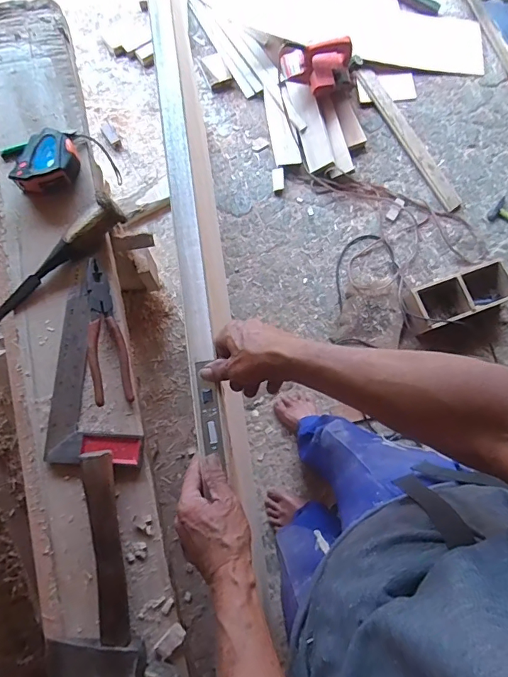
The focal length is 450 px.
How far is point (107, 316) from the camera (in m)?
0.578
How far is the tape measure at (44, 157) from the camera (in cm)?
61.8
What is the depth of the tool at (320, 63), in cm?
134.4
